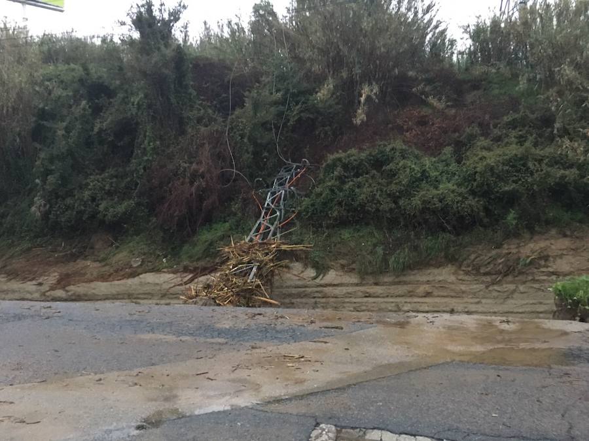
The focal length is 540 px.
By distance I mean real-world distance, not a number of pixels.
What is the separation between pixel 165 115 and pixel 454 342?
13.2m

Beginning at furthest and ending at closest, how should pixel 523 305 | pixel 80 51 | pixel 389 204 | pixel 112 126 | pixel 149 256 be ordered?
pixel 80 51
pixel 112 126
pixel 149 256
pixel 389 204
pixel 523 305

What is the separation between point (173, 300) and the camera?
13.4m

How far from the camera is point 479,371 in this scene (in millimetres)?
5496

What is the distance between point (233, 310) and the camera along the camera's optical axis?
945cm

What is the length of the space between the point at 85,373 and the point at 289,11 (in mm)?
14894

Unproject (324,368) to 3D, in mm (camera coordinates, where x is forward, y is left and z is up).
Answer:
(5789, -323, -1579)

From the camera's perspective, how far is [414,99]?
1666 centimetres

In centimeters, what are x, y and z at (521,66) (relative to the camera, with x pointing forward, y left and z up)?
(1642, -684, 466)

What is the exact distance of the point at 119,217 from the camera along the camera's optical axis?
16.1 meters

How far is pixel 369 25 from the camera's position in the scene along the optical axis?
16.0 metres

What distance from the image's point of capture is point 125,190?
1695 cm

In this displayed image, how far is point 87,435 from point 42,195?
14370 mm

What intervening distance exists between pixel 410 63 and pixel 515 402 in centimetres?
1413

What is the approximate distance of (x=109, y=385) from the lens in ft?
18.2

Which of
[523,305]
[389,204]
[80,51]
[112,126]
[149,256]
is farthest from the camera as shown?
[80,51]

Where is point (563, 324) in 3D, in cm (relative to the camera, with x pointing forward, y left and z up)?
(744, -367, -142)

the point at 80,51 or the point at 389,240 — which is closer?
the point at 389,240

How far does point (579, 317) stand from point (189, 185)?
10.7 meters

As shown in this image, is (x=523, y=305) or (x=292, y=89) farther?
(x=292, y=89)

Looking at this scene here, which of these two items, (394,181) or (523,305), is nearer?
(523,305)

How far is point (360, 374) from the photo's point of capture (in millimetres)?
5566

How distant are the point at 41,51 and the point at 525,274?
1987 cm
